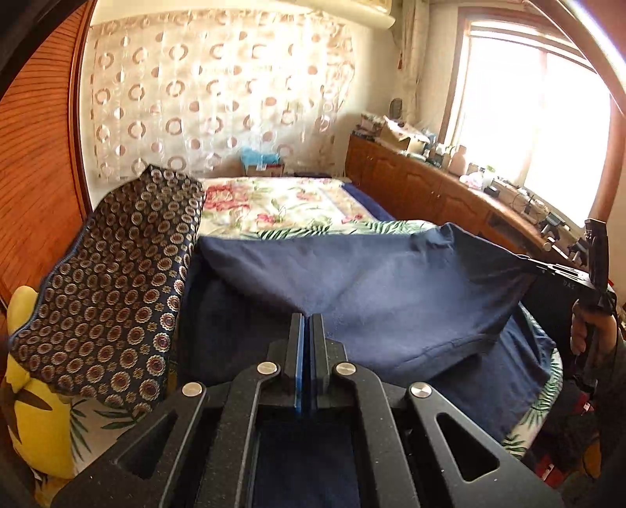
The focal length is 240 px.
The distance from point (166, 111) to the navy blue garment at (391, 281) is 194.4 cm.
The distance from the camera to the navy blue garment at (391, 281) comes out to 26.9 cm.
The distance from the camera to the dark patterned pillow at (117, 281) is 18.3 cm.
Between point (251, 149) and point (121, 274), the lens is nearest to point (121, 274).
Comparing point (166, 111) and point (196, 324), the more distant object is point (166, 111).
